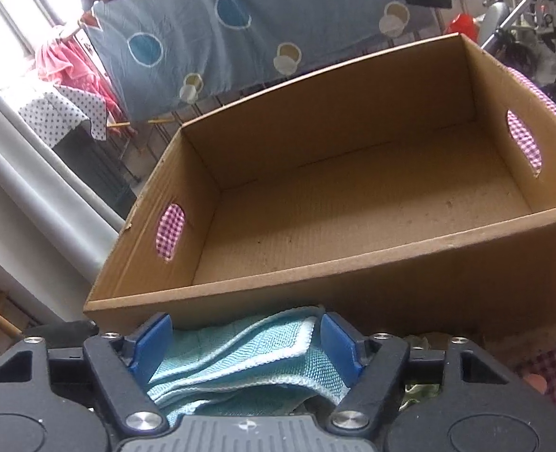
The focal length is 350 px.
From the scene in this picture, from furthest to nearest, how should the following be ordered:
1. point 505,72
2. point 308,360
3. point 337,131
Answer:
1. point 337,131
2. point 505,72
3. point 308,360

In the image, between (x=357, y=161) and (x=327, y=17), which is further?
(x=327, y=17)

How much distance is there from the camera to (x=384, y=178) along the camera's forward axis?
1.228 feet

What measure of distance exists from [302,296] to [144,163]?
203.9cm

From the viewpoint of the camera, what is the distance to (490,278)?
163 mm

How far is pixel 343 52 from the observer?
1585 mm

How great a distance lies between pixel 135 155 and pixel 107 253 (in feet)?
3.367

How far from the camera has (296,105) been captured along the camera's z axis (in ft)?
1.301

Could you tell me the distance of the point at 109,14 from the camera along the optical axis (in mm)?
1513

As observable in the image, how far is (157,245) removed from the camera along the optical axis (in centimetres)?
34.9

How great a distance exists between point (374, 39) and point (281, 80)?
1.735ft

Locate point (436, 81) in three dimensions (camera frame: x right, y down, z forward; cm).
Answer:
(18.2, -16.2, 34.8)

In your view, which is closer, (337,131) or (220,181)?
(337,131)

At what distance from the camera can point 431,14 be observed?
4.460 ft

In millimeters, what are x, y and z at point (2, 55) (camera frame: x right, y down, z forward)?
(-1716, -1119, 1548)

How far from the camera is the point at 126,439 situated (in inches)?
1.98

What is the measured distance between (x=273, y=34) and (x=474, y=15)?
98.2cm

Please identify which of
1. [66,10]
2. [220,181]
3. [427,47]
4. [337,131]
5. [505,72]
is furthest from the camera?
[66,10]

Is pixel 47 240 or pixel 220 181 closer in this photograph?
pixel 220 181

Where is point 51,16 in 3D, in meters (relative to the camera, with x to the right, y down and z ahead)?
(-1.473, -1.428, 1.703)

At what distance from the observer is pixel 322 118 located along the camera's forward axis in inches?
15.86

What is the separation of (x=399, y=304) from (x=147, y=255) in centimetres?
24.5

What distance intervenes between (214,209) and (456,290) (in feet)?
1.147
